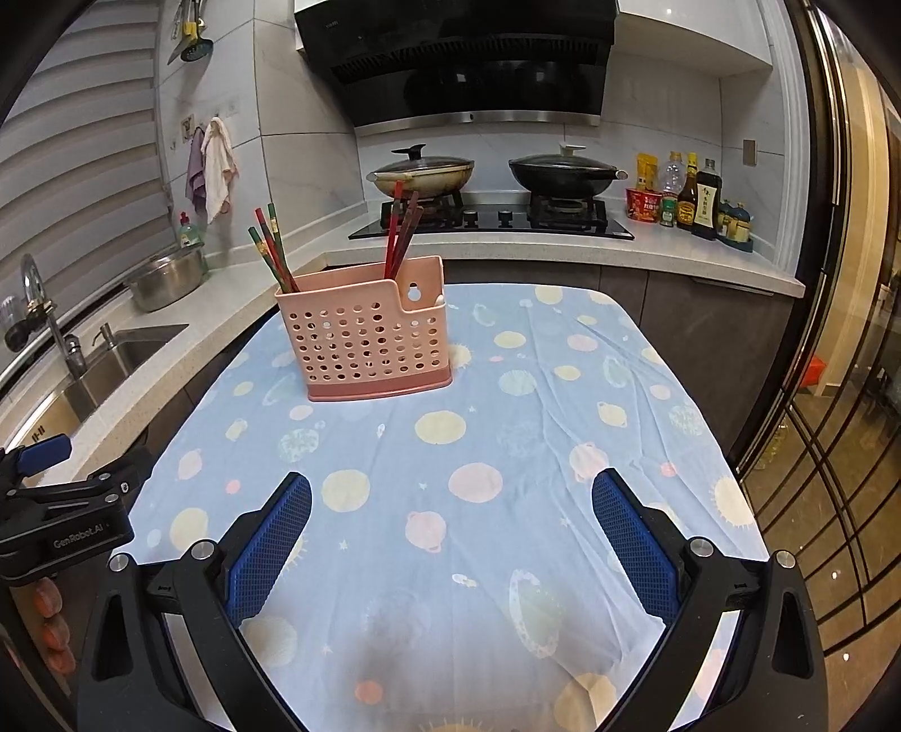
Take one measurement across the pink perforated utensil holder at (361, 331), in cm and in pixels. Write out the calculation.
Physical size ≈ 15.9 cm
Edges: (357, 265), (375, 397)
Size in the image = √((375 - 357)² + (397 - 265)²) = 133 px
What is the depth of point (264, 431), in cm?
37.2
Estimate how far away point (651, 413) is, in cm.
35.7
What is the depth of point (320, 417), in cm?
38.9
